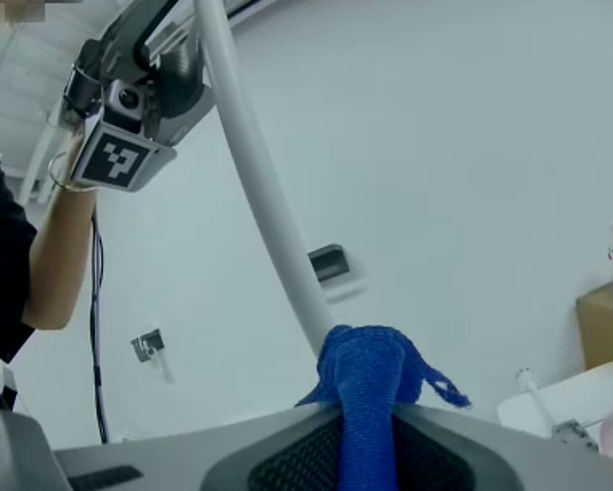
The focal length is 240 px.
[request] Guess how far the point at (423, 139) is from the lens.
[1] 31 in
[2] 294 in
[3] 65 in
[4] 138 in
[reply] 1
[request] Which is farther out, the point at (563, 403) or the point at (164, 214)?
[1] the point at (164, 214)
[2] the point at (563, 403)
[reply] 1
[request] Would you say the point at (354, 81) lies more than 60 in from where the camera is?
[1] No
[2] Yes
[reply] 1
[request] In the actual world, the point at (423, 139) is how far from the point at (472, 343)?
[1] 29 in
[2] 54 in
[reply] 1
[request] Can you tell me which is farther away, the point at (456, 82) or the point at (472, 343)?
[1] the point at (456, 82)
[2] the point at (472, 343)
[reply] 1
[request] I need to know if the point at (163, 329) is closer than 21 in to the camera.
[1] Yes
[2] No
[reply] 2
